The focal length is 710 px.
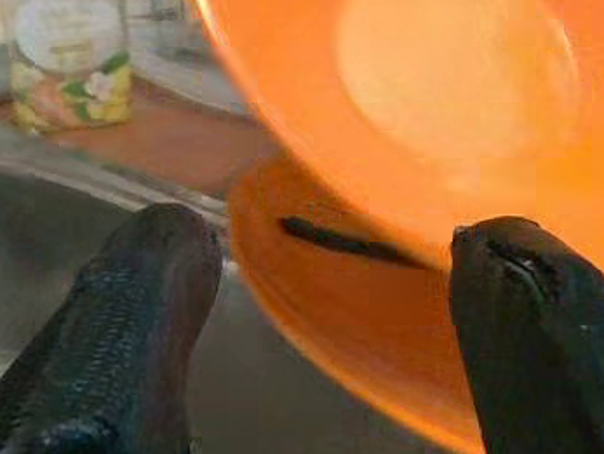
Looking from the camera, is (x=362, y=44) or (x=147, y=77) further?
(x=147, y=77)

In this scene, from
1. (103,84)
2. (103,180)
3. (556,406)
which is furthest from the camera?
(103,84)

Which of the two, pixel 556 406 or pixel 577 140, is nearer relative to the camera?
pixel 556 406

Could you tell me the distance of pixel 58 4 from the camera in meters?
0.395

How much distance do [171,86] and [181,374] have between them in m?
0.421

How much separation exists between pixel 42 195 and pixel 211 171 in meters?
0.093

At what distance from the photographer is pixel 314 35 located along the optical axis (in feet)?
0.685

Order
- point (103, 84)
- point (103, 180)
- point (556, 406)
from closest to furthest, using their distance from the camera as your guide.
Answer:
point (556, 406)
point (103, 180)
point (103, 84)

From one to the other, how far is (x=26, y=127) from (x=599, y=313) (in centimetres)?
41.2

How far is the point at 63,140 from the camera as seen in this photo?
42.0cm

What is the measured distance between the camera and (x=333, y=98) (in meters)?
0.203

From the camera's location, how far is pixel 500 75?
0.243 m

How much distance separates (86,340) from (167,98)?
1.453ft

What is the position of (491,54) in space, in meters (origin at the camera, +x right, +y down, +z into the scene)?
(0.066, -0.060, 0.244)

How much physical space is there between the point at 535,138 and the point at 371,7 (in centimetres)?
7.0

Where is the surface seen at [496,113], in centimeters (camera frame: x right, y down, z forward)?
(6.5, -3.8, 23.6)

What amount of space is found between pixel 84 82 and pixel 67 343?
15.17 inches

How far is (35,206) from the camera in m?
0.371

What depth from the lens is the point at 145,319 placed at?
70mm

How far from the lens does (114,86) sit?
1.427ft

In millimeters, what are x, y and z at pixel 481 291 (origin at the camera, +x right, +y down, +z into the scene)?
(23, 8, 90)

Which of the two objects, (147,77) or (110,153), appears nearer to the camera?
(110,153)

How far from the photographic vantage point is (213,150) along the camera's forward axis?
1.376 feet
